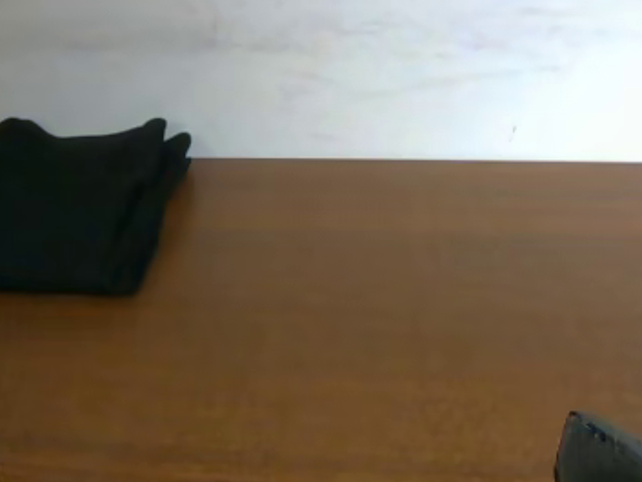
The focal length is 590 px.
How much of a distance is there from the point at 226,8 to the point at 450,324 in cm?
37.0

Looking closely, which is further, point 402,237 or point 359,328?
point 402,237

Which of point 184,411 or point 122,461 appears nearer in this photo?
point 122,461

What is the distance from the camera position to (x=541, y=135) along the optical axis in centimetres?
60.9

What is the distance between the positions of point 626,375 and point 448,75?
13.19 inches

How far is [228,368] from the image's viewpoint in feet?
1.174

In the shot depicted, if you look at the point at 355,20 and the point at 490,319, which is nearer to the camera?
the point at 490,319

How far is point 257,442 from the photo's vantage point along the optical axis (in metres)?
0.309

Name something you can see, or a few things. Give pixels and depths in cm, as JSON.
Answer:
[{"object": "white wall", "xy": [421, 19], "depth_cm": 55.8}]

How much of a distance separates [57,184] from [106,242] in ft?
0.391

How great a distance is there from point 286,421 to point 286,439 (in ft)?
0.042

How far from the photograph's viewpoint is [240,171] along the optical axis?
0.608 meters

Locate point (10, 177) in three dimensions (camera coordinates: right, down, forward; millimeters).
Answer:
(-292, -60, 531)

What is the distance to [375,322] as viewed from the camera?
15.56 inches

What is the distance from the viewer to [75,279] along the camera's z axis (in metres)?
0.410

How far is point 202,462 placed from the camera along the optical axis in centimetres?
29.8

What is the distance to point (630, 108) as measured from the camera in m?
0.589

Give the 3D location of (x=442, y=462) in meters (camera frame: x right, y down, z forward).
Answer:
(0.060, 0.111, 0.300)
